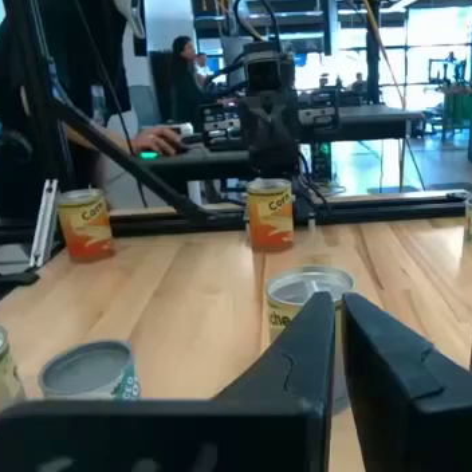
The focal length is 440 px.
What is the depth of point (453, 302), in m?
0.491
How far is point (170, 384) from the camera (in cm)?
37.9
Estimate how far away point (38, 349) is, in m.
0.437
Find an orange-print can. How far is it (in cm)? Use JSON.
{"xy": [83, 216], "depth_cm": 61.9}
